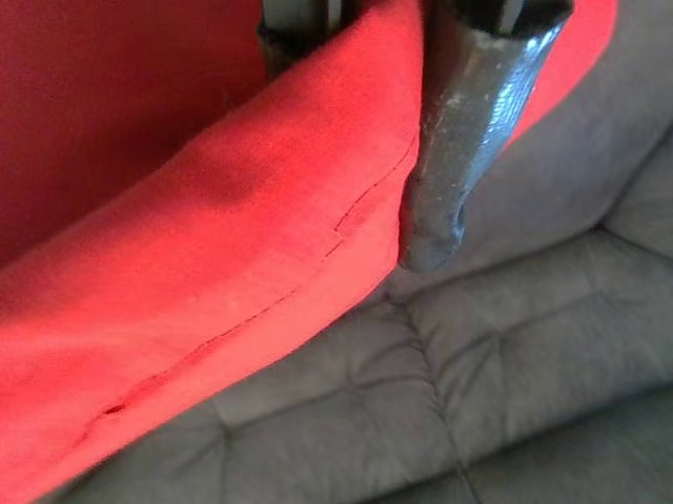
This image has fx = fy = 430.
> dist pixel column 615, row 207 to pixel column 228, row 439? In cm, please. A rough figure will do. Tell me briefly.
As the crow flies, pixel column 615, row 207 to pixel column 228, row 439 is 83 cm.
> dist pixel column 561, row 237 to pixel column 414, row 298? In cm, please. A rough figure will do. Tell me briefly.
As the crow flies, pixel column 561, row 237 to pixel column 414, row 298 is 34 cm.
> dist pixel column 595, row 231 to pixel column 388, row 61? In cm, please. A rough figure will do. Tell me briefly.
As the crow flies, pixel column 595, row 231 to pixel column 388, row 61 is 92 cm.
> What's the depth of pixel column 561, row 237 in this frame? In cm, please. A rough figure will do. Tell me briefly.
From the viewpoint of this photo, pixel column 561, row 237 is 90 cm away.
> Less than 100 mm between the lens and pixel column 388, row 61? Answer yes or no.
Yes.
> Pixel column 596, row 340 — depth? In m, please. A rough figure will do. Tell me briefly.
The camera sees pixel column 596, row 340 at a depth of 0.70 m.
